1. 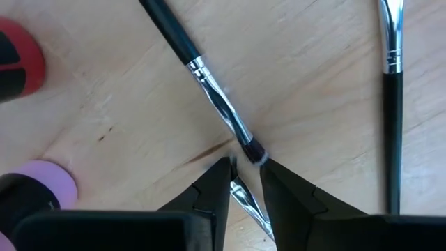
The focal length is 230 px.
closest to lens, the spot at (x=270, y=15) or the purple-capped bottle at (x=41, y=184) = the spot at (x=270, y=15)
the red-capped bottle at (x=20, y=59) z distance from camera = 3.3 in
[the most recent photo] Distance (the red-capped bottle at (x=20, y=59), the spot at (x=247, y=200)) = 4.3 in
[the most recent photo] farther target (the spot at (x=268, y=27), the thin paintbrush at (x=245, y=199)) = the thin paintbrush at (x=245, y=199)
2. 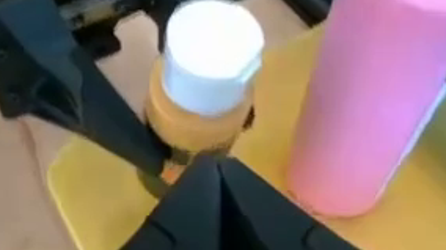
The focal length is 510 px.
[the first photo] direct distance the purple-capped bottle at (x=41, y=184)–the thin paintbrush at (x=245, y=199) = 3.8 in
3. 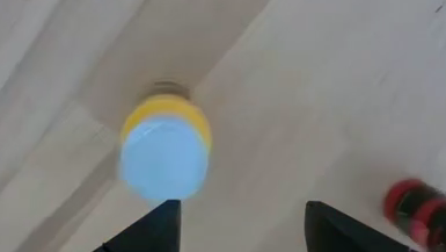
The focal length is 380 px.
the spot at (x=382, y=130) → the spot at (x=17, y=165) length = 8.4 in
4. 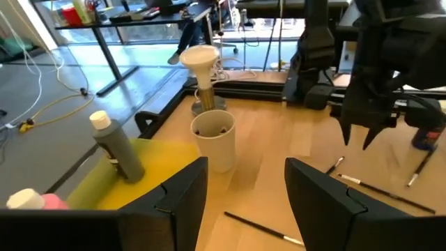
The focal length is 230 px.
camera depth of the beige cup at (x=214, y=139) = 15.3 in
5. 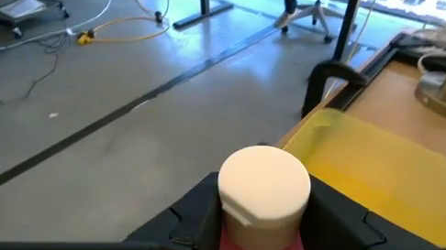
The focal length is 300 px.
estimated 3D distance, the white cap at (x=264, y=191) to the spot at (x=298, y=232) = 0.9 in
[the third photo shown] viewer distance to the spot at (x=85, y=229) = 8.6 in
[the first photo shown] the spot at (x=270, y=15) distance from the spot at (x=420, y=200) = 4.2 in
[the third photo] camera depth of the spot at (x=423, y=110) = 9.0 in
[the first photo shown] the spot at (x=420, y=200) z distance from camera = 4.0 in
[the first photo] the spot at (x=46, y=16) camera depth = 3.4 in
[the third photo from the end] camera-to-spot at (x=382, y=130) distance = 9.0 in
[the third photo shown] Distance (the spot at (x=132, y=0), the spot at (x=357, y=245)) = 6.6 in
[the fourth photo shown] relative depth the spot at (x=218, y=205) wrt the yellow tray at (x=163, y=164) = -3.5 in
